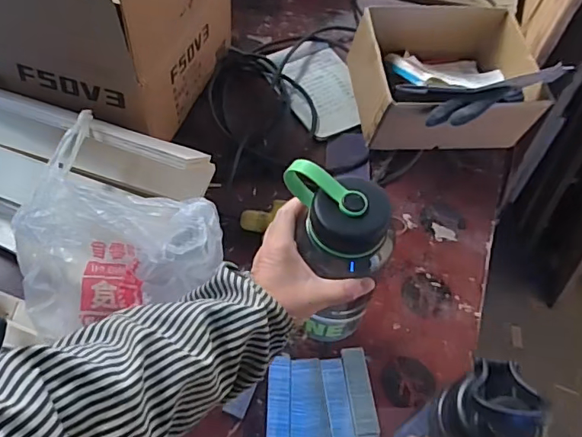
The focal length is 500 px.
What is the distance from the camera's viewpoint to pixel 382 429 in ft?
1.996

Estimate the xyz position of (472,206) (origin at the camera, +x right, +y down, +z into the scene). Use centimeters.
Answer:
(26.7, -1.8, 78.8)

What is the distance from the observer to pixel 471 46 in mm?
916

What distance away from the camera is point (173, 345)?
36.5 centimetres

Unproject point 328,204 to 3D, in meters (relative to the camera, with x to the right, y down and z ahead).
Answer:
(0.031, -0.012, 0.444)

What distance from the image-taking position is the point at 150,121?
697 millimetres

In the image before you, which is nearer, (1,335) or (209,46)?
(1,335)

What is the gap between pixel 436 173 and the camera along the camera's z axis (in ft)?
2.704

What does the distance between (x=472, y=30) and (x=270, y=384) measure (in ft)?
2.238

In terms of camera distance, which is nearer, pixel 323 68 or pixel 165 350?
pixel 165 350

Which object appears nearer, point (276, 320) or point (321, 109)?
point (276, 320)

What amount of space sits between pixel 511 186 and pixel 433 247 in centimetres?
54.6

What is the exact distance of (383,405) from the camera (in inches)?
24.36

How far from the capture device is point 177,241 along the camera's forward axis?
531 millimetres

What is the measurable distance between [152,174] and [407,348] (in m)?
0.417

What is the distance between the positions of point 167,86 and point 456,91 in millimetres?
416

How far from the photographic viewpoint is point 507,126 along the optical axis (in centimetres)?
81.9

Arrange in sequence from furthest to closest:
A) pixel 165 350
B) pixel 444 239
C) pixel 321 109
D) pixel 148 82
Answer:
pixel 321 109 > pixel 444 239 > pixel 148 82 > pixel 165 350

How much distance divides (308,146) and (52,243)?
17.44 inches

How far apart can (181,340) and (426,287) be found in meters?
0.432

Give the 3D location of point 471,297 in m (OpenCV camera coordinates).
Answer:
(0.240, 0.107, 0.713)

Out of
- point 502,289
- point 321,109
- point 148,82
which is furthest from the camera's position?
point 502,289

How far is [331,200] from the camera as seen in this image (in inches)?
17.46
